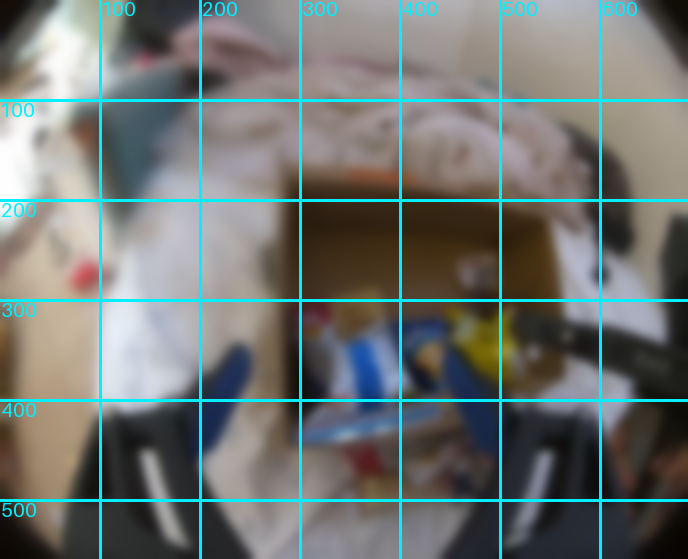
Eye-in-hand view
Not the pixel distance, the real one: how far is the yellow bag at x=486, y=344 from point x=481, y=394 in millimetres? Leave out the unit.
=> 177
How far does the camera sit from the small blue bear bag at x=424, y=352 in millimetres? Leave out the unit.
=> 225
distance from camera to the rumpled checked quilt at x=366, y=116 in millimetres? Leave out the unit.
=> 471
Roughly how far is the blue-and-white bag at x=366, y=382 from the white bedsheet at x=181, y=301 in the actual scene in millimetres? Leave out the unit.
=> 237
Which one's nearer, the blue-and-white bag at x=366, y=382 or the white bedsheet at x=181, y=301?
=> blue-and-white bag
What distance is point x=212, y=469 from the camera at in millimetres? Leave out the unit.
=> 167
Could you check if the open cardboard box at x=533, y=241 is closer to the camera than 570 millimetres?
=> yes
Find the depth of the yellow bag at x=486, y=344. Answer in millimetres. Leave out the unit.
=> 223
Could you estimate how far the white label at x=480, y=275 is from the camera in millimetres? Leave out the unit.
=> 296
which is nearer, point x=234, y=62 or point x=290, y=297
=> point x=290, y=297
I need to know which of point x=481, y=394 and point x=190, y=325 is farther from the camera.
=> point x=190, y=325
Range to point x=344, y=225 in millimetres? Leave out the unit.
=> 256
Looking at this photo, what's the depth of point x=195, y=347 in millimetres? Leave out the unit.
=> 240
